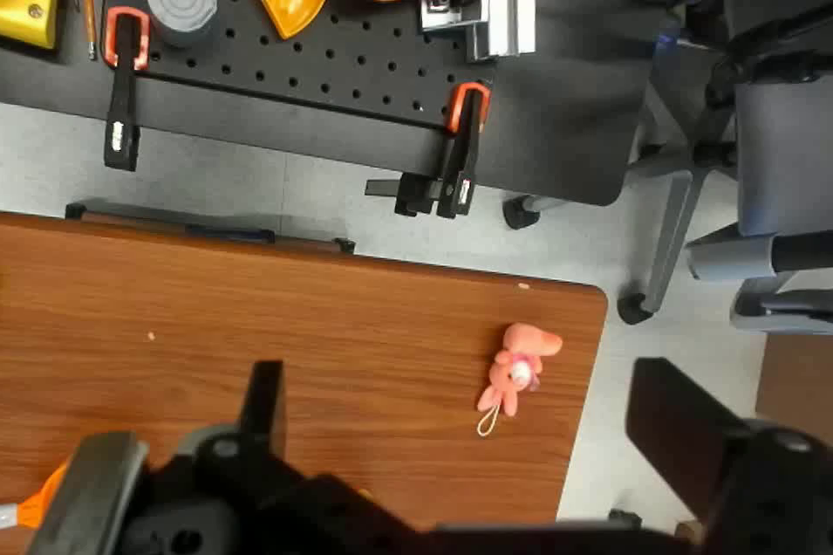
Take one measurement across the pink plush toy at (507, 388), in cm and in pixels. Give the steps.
True size ≈ 11.4 cm
Edges: (485, 435), (538, 328)
Size in the image = √((538 - 485)² + (435 - 328)²) = 119 px
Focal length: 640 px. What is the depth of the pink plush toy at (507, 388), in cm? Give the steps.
Distance = focal length · true size / size in the image = 640 · 11.4 / 119 = 61.3 cm
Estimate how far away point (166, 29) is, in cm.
43.5
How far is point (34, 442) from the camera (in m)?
0.493
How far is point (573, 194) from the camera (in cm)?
57.1
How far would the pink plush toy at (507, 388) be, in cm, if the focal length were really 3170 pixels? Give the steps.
Distance = focal length · true size / size in the image = 3170 · 11.4 / 119 = 303.7 cm
